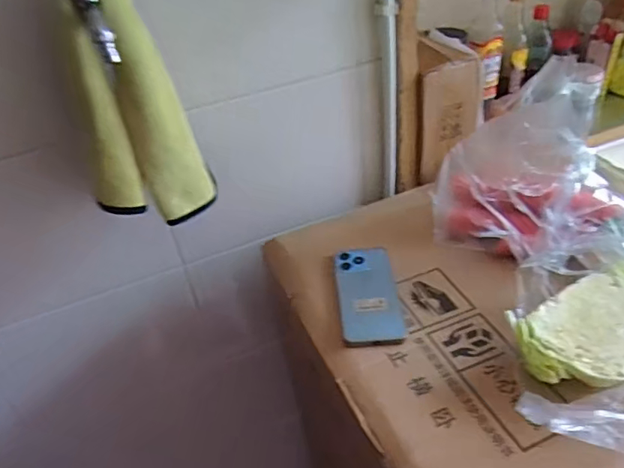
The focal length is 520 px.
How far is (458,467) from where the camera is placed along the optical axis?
1.620 feet

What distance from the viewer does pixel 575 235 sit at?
61.4cm

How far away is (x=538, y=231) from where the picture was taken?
674 millimetres

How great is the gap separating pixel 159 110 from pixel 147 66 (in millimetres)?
47

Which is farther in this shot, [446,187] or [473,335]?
[446,187]

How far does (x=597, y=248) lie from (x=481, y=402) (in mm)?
234

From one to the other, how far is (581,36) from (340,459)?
1.131m

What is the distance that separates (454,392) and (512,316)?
0.104m

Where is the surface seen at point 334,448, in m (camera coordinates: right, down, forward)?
(0.054, 0.524, 1.274)

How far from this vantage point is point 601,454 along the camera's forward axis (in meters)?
0.483

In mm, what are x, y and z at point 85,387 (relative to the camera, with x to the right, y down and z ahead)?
(-578, 390, 1326)

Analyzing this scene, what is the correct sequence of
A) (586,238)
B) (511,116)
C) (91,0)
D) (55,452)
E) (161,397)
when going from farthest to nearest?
(161,397) → (55,452) → (511,116) → (586,238) → (91,0)

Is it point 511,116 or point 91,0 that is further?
point 511,116

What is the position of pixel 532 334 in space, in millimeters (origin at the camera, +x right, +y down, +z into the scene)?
(228, 103, 538)

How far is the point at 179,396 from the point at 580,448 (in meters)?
1.286

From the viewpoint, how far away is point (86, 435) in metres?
1.328

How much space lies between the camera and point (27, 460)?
1190 mm

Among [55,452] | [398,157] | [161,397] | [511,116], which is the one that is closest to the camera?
[511,116]

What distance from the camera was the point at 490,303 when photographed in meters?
0.650

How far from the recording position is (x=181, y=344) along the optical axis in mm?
1573

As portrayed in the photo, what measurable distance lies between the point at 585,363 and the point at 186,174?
47.4 centimetres

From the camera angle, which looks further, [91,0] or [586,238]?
[586,238]

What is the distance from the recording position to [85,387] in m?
1.326
